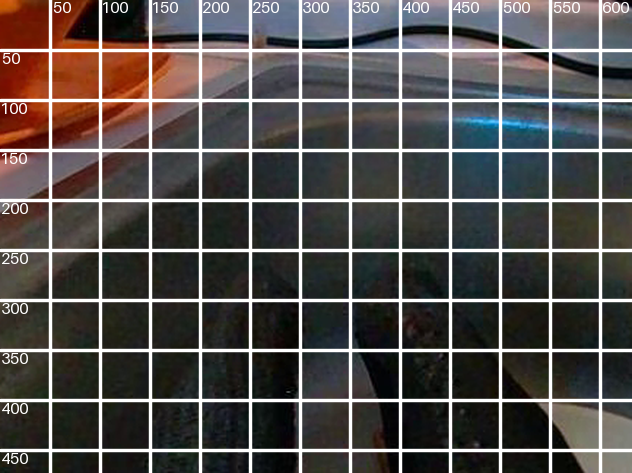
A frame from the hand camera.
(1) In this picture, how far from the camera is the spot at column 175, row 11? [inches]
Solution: Somewhere near 16.7 inches.
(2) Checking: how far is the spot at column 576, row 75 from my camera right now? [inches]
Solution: I'd estimate 13.2 inches.
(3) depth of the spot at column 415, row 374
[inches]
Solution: Roughly 2.8 inches from the viewpoint.
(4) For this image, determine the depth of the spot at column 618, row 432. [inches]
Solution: Around 10.7 inches.
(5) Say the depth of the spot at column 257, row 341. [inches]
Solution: It's 2.9 inches away.
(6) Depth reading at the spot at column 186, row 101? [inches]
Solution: The depth is 12.2 inches.
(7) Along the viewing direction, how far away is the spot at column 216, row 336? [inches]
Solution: It's roughly 3.1 inches from the lens.
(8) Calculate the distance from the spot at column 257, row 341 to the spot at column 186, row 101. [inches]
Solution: I get 10.2 inches.
